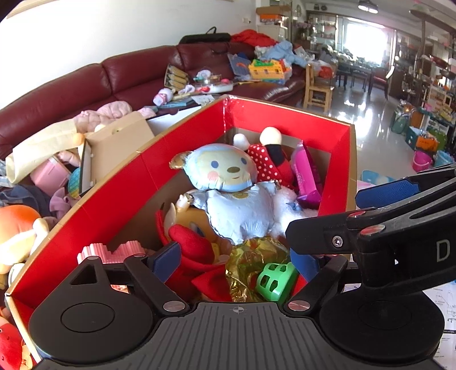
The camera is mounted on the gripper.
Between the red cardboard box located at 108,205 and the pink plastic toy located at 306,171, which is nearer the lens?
the red cardboard box
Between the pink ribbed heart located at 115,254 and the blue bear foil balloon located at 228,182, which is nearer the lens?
the pink ribbed heart
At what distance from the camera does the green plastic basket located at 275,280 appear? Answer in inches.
7.9 inches
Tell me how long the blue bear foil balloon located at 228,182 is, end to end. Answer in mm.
100 millimeters
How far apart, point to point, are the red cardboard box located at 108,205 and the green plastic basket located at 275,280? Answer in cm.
20.9 centimeters
